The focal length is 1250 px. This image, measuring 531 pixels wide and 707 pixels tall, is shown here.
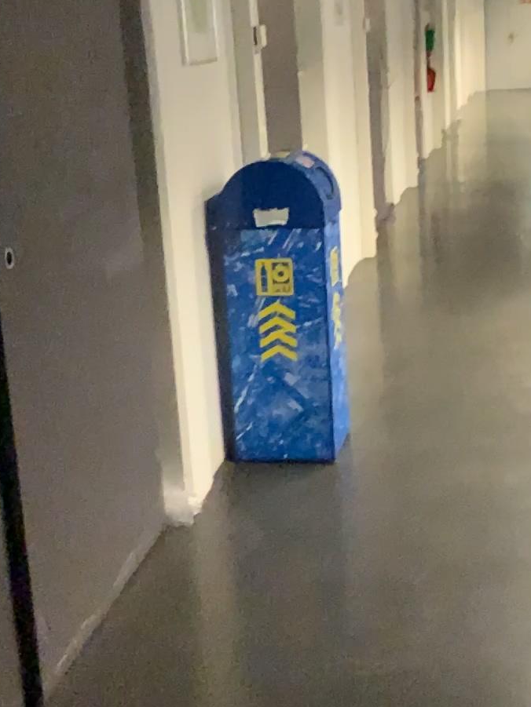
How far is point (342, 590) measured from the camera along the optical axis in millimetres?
3472

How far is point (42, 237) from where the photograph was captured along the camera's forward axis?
3013 mm

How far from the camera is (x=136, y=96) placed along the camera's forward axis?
3.77 metres

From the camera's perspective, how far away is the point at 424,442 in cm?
452

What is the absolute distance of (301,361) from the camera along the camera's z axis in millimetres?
4401

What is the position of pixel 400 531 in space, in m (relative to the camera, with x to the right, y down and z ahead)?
(0.41, 0.54, 3.81)

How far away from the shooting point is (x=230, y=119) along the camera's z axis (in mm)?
4667

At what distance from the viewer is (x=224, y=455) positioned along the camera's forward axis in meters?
4.54

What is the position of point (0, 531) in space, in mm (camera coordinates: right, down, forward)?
(-581, 391, 2837)

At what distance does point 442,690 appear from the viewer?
2.93m

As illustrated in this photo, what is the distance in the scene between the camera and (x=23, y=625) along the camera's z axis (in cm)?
295

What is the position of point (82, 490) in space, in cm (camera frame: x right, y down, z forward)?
(-47, 35, 332)
